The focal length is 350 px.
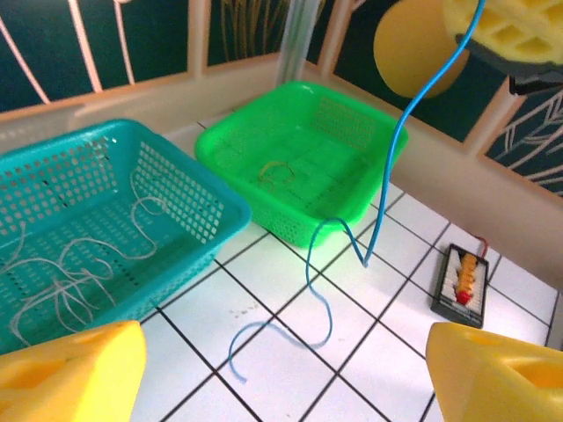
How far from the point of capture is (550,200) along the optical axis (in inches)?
23.17

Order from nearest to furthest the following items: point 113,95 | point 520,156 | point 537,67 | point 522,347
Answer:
point 522,347
point 537,67
point 113,95
point 520,156

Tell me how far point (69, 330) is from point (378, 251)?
0.43 metres

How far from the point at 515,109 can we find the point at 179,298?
0.60 metres

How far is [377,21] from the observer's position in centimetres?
65.1

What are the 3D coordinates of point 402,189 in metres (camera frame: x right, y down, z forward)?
(0.268, -0.052, 0.759)

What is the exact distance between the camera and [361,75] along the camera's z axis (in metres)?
0.72

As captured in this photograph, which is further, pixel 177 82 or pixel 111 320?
pixel 177 82

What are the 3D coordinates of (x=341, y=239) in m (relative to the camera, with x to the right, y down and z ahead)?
(0.100, 0.043, 0.561)

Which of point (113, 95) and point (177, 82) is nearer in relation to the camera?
point (113, 95)

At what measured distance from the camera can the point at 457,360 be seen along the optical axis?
0.08m

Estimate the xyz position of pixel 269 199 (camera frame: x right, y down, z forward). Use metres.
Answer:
(-0.013, -0.018, 0.448)

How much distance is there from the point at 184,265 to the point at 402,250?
14.75 inches

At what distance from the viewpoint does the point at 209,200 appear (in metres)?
0.45

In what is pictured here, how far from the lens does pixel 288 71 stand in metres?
0.80

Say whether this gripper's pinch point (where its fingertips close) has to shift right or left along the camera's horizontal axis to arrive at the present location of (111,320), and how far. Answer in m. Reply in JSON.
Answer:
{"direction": "left", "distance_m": 0.142}

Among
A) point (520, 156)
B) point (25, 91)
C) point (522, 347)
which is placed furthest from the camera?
point (520, 156)

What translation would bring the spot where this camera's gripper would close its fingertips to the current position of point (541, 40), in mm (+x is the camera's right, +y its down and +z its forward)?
(92, -96, 29)

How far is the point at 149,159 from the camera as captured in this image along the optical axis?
49.2 cm

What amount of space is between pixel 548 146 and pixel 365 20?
392 millimetres

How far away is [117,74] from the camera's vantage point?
521 millimetres

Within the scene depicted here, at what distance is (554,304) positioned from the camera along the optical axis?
556mm

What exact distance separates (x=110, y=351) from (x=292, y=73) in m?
0.80

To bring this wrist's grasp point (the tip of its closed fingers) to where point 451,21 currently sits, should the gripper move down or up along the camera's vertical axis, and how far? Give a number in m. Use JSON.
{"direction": "up", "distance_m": 0.104}

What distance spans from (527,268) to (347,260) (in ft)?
1.28

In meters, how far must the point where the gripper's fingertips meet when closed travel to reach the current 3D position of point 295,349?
0.35

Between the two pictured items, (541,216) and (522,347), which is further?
(541,216)
